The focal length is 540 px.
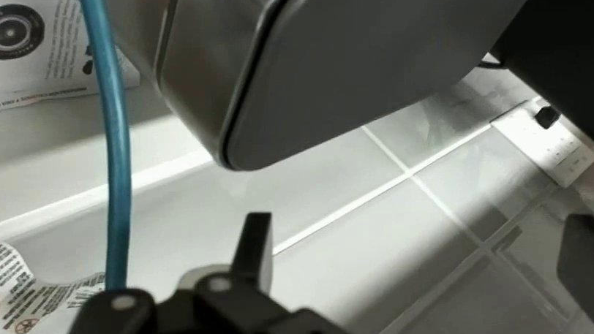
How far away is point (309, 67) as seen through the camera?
21.7 cm

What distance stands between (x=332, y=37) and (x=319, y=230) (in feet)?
0.905

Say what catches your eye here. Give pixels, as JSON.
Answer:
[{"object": "cord", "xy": [118, 158]}]

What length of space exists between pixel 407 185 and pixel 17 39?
0.366 metres

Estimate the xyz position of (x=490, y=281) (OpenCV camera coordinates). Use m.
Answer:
(0.181, 0.107, 0.496)

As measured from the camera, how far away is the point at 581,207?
626 millimetres

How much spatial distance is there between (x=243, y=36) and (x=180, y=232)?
260 mm

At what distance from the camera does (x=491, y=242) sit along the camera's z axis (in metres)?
0.531

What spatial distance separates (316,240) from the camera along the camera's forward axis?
46.0 cm

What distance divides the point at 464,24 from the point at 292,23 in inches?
6.57

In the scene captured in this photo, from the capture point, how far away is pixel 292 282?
0.423 meters

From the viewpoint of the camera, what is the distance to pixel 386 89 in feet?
1.001

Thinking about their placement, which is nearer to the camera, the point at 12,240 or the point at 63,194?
the point at 12,240

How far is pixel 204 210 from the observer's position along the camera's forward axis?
0.440 meters

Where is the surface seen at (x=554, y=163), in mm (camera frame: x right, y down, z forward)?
(321, -4, 660)

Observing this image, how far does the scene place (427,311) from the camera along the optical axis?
448mm

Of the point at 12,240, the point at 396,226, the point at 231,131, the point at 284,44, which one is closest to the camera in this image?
the point at 284,44

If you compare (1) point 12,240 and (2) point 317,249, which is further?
(2) point 317,249
